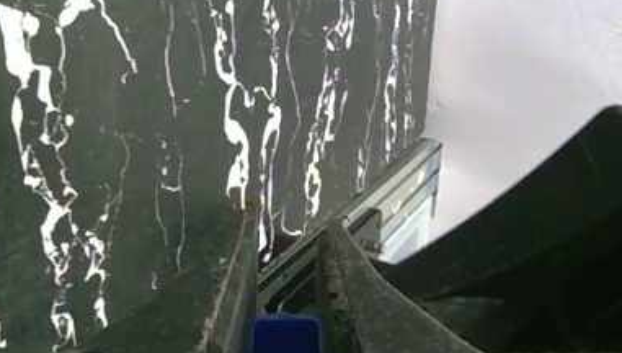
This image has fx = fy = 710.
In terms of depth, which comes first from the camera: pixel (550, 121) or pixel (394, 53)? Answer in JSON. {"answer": "pixel (394, 53)"}
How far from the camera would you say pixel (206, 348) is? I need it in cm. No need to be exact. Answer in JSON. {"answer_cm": 8}
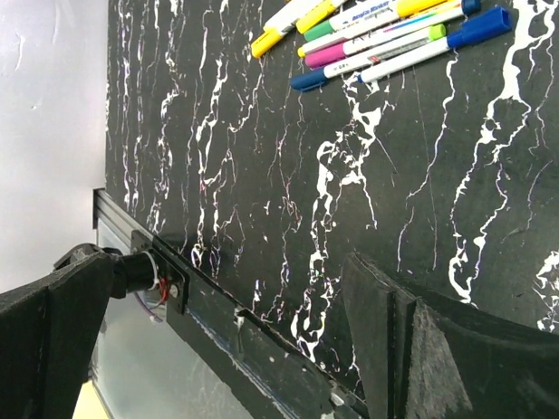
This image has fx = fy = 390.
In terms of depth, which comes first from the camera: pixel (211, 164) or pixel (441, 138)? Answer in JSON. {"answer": "pixel (441, 138)"}
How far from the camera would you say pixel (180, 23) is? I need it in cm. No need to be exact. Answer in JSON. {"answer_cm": 52}
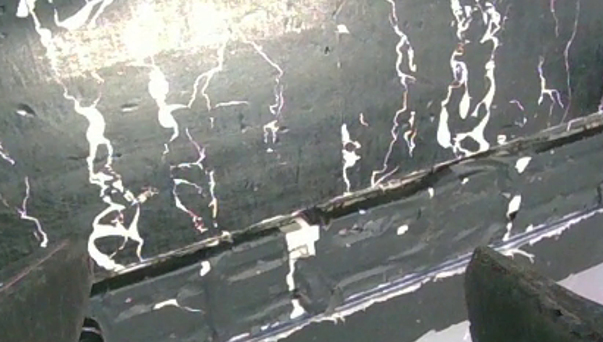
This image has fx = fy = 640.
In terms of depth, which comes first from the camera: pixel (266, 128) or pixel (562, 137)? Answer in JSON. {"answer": "pixel (266, 128)"}
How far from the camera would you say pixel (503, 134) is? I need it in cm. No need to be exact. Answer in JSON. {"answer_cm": 40}
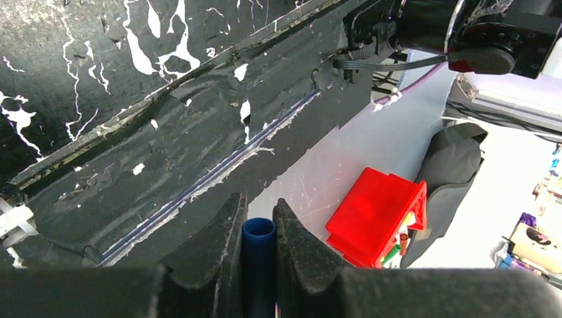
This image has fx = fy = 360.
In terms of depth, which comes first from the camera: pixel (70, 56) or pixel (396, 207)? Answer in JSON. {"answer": "pixel (70, 56)"}
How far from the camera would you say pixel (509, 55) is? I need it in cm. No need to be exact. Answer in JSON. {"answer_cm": 30}
